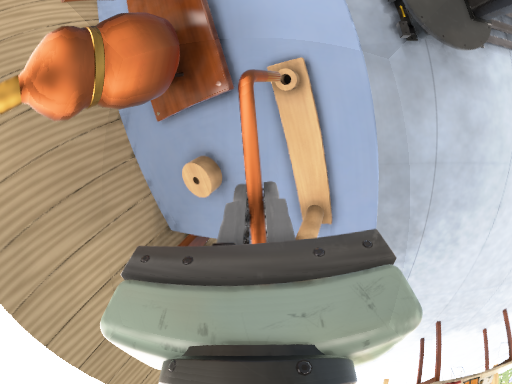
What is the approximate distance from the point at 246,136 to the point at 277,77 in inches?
3.76

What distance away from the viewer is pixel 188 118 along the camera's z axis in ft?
1.077

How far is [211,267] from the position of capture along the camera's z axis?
6.7 cm

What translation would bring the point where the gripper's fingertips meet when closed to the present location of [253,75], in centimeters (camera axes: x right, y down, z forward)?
(-0.3, -9.2, -2.8)

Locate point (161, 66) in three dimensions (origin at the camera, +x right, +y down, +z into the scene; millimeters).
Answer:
(-117, -155, 189)

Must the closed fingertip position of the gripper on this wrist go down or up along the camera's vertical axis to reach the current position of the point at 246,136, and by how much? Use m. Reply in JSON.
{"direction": "up", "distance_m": 0.040}

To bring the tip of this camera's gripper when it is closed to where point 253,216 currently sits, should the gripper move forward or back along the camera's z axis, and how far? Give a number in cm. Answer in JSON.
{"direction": "back", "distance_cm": 2.3}

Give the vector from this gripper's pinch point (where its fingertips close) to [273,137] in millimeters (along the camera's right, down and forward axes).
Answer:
(25, -81, 115)

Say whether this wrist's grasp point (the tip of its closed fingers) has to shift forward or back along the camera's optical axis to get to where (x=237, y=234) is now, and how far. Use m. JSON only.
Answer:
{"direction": "back", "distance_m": 0.061}

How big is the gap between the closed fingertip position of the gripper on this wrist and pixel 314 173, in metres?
0.138

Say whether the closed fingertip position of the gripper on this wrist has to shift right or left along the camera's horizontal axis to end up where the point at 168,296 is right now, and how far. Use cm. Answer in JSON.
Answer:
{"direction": "left", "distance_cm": 3.0}

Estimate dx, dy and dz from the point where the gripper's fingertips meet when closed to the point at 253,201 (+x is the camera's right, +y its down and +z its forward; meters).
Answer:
(-0.002, 0.006, -0.024)

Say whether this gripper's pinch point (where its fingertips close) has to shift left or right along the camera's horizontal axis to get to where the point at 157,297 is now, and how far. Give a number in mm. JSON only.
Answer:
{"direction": "left", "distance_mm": 34}

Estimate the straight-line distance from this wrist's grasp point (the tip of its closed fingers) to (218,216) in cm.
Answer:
28.3

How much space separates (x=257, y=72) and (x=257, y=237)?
0.132 metres

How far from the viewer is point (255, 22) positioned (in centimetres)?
19.6

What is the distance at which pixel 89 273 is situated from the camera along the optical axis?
0.398 meters

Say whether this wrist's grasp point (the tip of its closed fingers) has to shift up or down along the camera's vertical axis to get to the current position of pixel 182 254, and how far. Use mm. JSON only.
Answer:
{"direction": "down", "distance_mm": 25}

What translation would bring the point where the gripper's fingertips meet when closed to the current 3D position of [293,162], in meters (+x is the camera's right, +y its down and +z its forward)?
(0.053, -0.043, 0.113)
